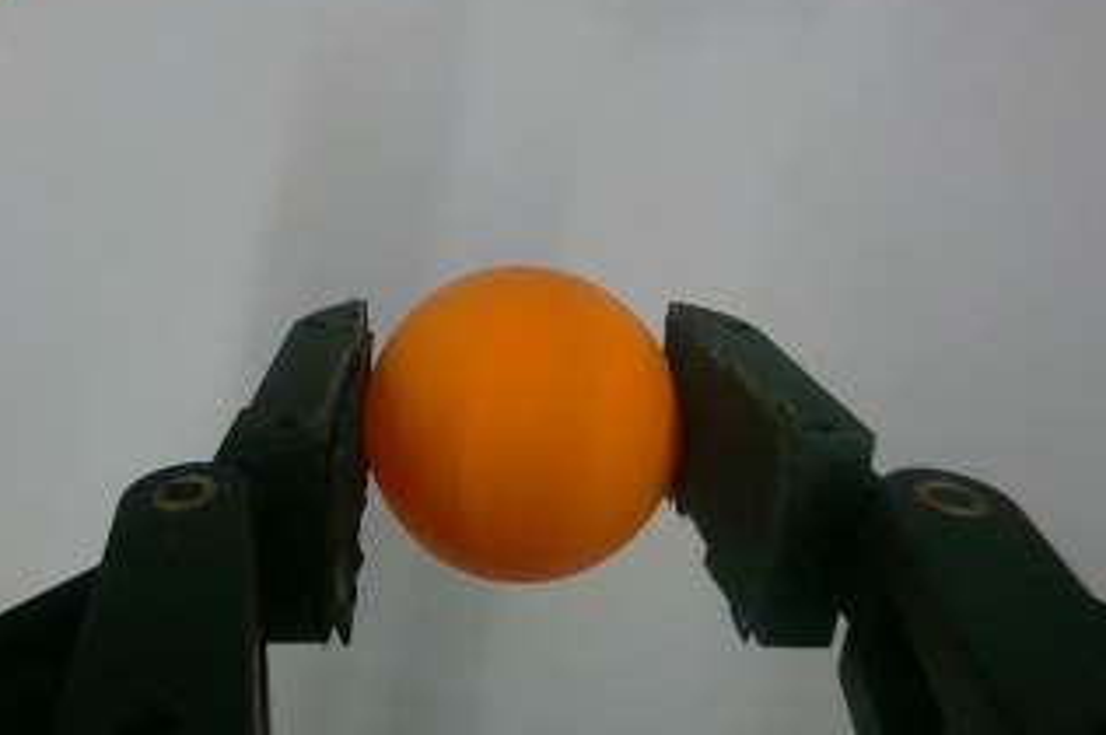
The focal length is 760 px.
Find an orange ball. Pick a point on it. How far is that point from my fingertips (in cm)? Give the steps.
Where the fingertips would meet: at (516, 365), depth ≈ 11.4 cm
Orange ball: at (519, 404), depth ≈ 7.2 cm
Ahead = object depth - fingertip depth = 7.2 - 11.4 = -4.2 cm
Right of the fingertips ≈ -0.3 cm
Down from the fingertips ≈ 0.1 cm
Distance = √(ahead² + right² + down²) = √((-4.2)² + (-0.3)² + 0.1²) = 4.2 cm
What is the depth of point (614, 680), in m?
0.239
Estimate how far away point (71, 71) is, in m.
0.343
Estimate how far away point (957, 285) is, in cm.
23.8
